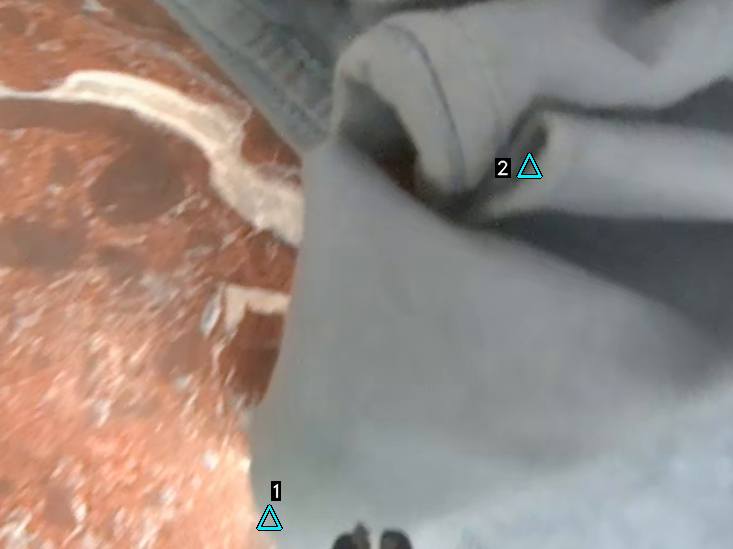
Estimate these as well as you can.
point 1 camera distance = 13.3 cm
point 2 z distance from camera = 10.5 cm
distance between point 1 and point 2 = 7.3 cm
